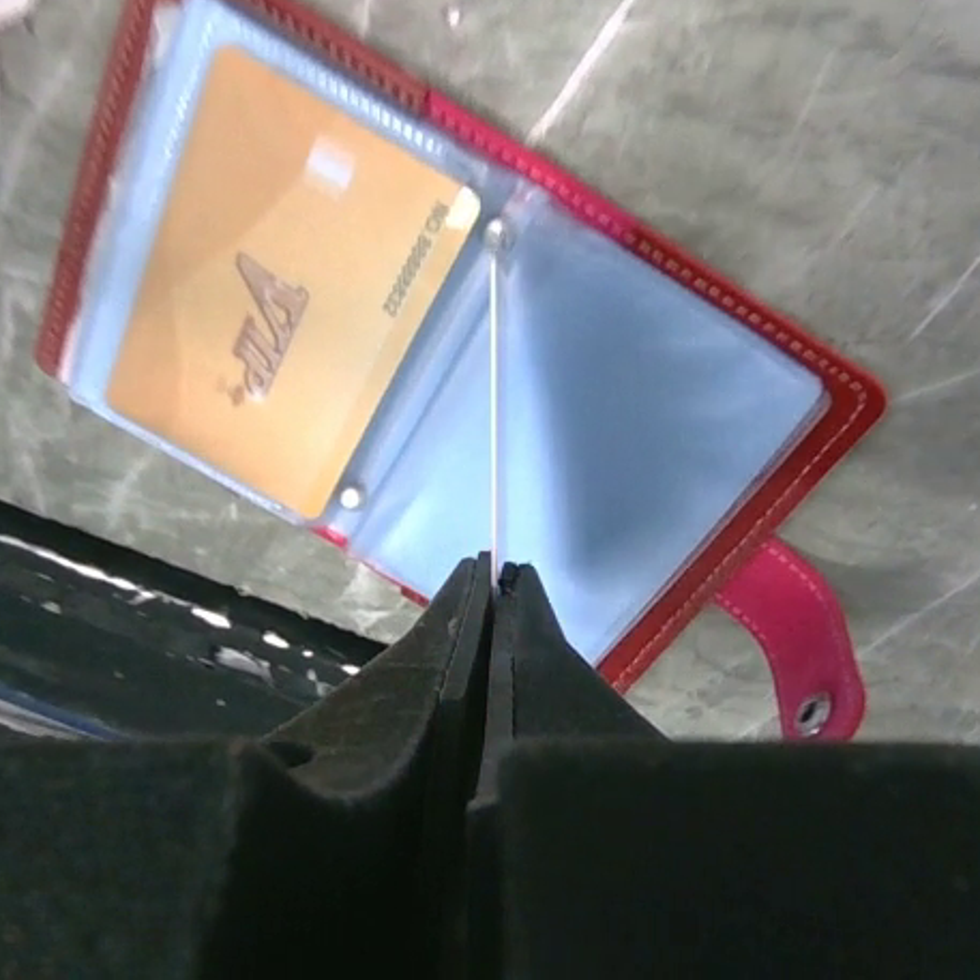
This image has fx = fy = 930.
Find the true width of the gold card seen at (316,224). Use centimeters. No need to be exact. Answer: 5 cm
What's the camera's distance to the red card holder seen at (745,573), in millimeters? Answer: 202 mm
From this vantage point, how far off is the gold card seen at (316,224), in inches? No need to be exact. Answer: 7 in
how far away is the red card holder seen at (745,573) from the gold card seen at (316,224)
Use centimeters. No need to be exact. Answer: 11 cm
